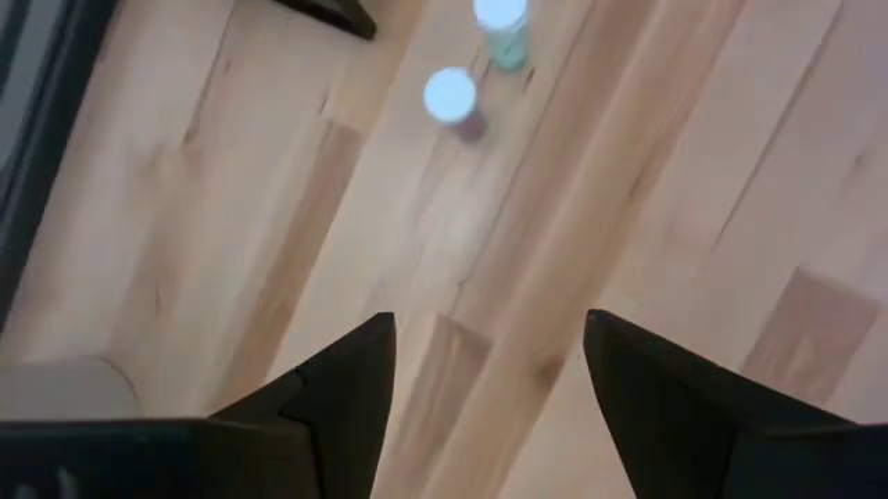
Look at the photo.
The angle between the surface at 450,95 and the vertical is 89°.
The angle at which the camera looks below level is 78°.
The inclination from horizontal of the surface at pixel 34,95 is 21°.
